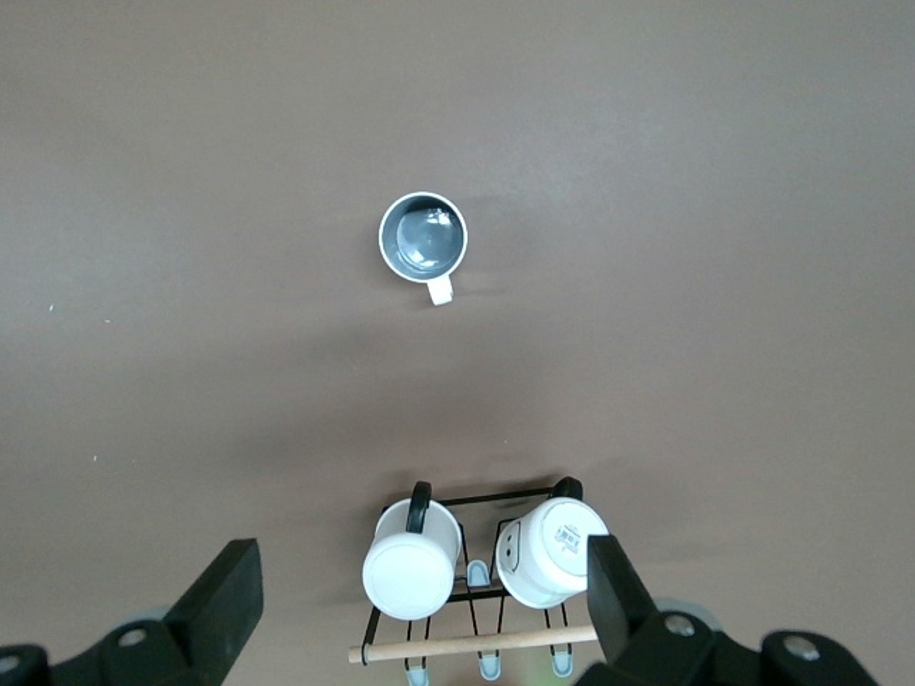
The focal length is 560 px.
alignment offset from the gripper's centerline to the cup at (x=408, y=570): 35 mm to the left and 186 mm down
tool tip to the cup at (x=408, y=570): 375 mm
